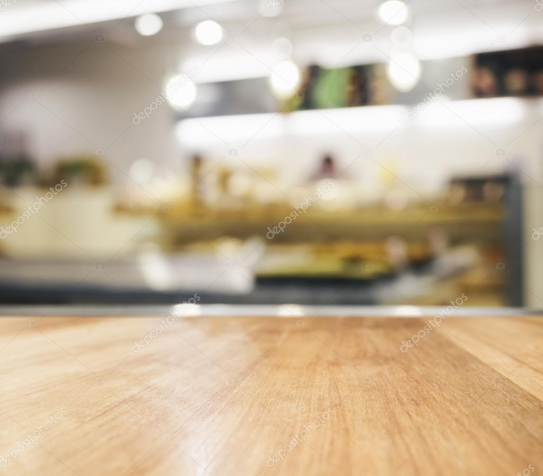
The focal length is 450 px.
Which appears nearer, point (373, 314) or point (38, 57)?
point (373, 314)

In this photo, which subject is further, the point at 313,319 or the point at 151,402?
the point at 313,319

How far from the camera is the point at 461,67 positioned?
3379mm

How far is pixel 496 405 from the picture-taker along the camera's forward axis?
35cm

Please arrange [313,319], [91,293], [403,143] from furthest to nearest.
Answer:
[403,143], [91,293], [313,319]

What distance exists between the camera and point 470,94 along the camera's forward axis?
11.0ft

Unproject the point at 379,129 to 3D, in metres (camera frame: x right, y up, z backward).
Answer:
(0.86, 0.87, -3.63)

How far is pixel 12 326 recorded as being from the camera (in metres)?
0.74

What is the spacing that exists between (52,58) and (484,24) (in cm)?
389

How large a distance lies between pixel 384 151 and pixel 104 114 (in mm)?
2605

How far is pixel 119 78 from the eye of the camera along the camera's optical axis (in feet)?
13.8

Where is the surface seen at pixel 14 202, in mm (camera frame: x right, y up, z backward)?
(-2524, 352, -4457)

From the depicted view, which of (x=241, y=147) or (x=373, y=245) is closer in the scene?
(x=373, y=245)

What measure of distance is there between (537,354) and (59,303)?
2.34 metres

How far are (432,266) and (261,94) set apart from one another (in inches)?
76.5

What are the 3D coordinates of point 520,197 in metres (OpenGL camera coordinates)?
(1.58, 0.25, -2.89)

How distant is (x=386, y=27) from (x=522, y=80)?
3.52ft

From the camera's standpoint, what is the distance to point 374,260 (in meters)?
3.16

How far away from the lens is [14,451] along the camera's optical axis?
0.29 m

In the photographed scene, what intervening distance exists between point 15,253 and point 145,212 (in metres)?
1.64

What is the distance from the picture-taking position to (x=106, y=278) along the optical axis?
8.87 ft

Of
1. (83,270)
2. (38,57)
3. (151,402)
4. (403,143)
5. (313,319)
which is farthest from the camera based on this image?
(38,57)

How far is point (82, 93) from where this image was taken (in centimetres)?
432
